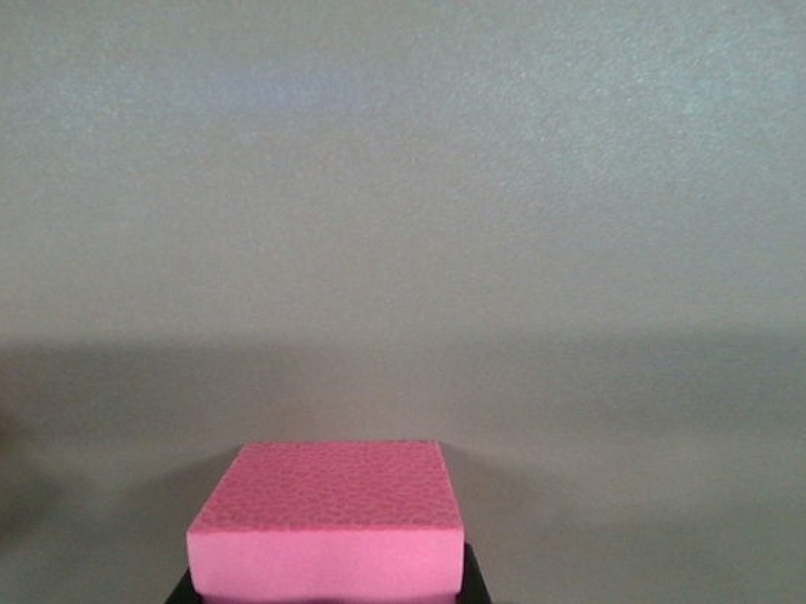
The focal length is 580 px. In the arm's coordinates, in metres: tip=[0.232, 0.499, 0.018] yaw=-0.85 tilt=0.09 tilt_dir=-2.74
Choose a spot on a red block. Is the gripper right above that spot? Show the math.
Red block: at (328, 549)
Spot straight below the gripper: (337, 566)
Gap right in the picture: about 0.002 m
Gap up in the picture: about 0.026 m
Picture right, in the arm's axes = (cos(yaw), sin(yaw)) = (cos(-0.85), sin(-0.85)) = (0.660, -0.751)
Picture up, in the arm's axes = (-sin(yaw), cos(yaw)) = (0.751, 0.660)
Move = gap right * picture right + gap up * picture up = 0.002 * (0.660, -0.751) + 0.026 * (0.751, 0.660) = (0.021, 0.016) m
New position = tip + move = (0.232, 0.499) + (0.021, 0.016) = (0.253, 0.515) m
Length of the move = sqrt(0.021^2 + 0.016^2) = 0.026 m
Lined up (within 0.02 m)? 0.026 >= 0.02, so no
